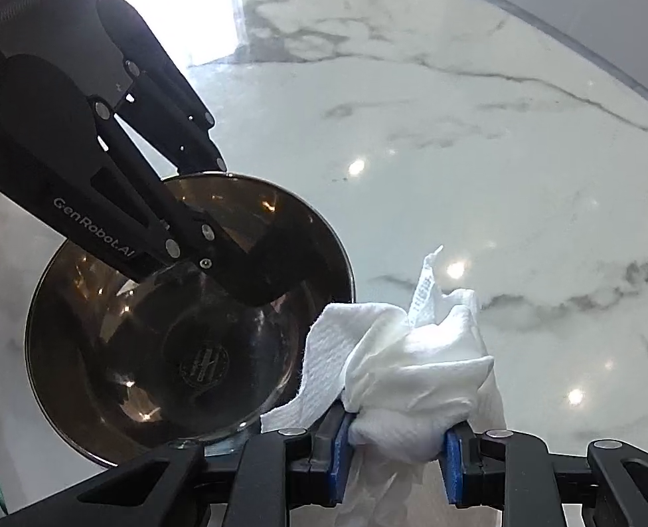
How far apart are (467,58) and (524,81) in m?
0.06

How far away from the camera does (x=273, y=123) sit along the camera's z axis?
35.5 centimetres

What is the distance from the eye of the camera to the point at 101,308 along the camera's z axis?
7.67 inches

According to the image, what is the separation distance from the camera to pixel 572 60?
430mm

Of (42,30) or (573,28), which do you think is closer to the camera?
(42,30)

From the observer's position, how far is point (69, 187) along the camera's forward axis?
0.431ft

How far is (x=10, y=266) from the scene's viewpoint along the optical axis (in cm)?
28.1

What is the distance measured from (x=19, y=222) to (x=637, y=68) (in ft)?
4.90

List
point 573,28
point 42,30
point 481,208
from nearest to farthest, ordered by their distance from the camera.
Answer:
point 42,30
point 481,208
point 573,28

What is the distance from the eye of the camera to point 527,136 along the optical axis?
347 mm

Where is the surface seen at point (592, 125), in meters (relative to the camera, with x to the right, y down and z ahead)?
(0.220, -0.120, 0.362)

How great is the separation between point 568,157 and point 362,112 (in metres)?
0.16

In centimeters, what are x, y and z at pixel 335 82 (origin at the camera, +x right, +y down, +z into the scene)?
(0.6, -14.7, 38.7)

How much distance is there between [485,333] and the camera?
0.808 ft

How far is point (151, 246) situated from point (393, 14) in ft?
1.39

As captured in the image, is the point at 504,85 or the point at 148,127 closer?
the point at 148,127

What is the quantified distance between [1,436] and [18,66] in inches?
7.48

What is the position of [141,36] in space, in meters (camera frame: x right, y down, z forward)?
(-0.087, -0.105, 0.203)

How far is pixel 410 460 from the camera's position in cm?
11.3

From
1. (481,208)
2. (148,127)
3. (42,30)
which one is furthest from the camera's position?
(481,208)

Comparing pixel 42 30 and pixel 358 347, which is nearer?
pixel 358 347

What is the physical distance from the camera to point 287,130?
0.35 m

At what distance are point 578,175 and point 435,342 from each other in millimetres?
270
